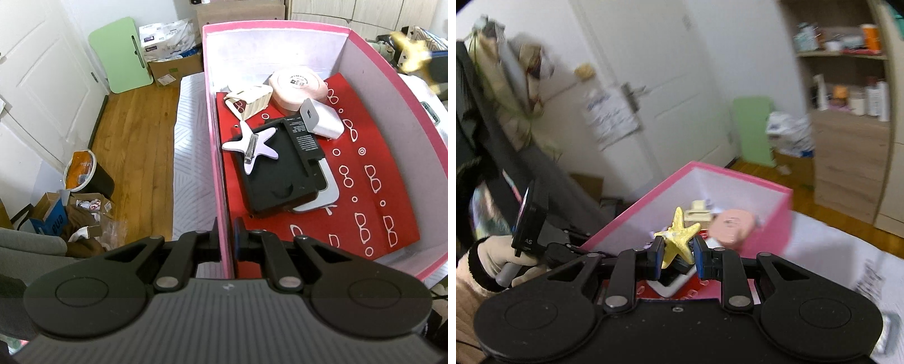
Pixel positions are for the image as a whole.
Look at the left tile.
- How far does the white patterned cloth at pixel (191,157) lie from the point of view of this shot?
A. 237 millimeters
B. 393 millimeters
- A
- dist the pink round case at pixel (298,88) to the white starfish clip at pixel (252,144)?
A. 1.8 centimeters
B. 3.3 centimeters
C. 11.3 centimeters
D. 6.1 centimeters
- C
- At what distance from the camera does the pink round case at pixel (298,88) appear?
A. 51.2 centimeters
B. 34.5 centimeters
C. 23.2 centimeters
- C
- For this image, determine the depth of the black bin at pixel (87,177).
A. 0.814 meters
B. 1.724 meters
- A
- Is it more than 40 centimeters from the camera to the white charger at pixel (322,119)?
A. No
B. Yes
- A
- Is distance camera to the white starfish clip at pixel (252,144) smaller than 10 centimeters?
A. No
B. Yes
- A
